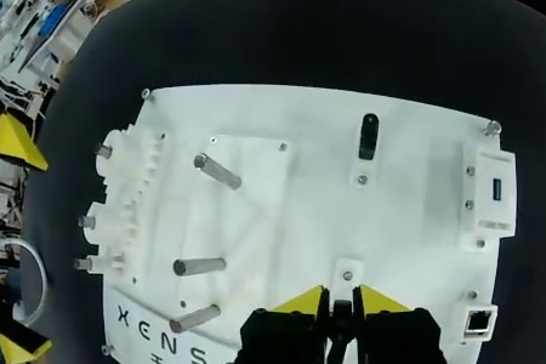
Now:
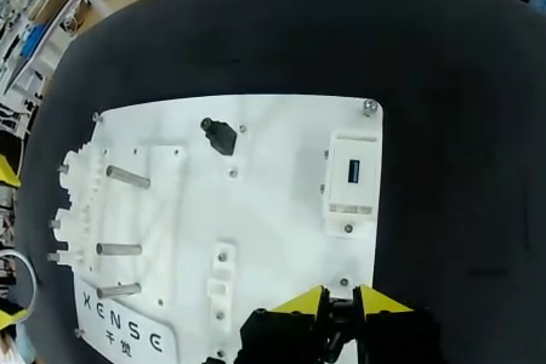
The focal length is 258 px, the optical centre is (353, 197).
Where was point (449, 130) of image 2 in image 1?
[543, 155]
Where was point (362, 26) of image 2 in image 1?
[463, 42]
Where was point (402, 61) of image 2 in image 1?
[503, 84]
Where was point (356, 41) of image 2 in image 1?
[462, 58]
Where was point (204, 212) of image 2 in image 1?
[321, 222]
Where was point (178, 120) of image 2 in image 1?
[272, 109]
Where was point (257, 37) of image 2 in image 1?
[360, 33]
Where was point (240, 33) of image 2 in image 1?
[337, 26]
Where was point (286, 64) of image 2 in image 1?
[400, 69]
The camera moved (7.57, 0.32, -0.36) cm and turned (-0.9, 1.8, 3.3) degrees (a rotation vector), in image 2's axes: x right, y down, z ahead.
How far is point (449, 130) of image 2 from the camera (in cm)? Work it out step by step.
Same point in image 1: (543, 155)
Lens distortion: too large to triangulate
Depth by eye ≈ 16.9 cm
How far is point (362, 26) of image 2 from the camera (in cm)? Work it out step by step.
Same point in image 1: (463, 42)
Lens distortion: too large to triangulate
Depth by eye ≈ 18.5 cm
